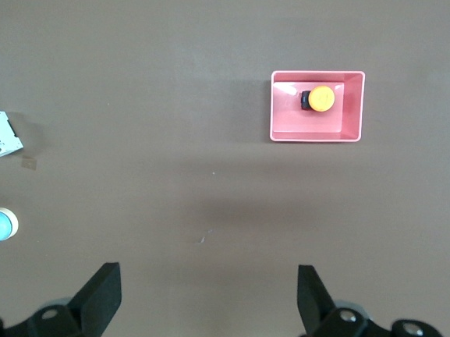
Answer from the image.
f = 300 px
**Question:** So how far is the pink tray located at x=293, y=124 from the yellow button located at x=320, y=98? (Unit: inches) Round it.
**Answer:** Roughly 4 in.

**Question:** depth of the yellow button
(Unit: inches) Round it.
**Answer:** Roughly 18 in.

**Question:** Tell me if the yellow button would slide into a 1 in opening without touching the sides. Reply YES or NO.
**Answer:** NO.

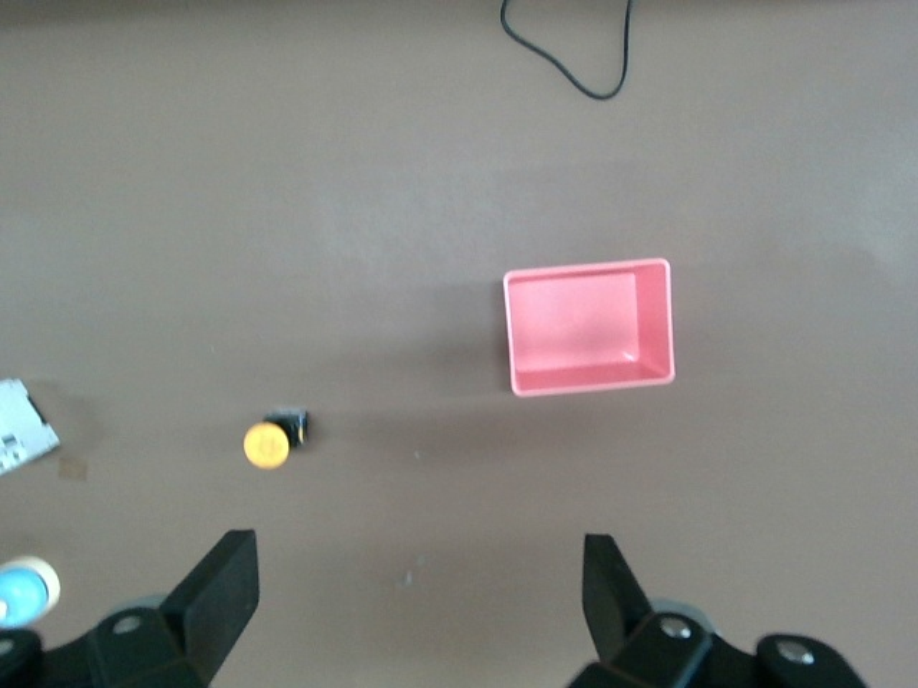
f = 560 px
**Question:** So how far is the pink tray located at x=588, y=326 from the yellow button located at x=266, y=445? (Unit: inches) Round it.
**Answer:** Roughly 13 in.

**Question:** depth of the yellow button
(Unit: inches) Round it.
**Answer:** Roughly 19 in.

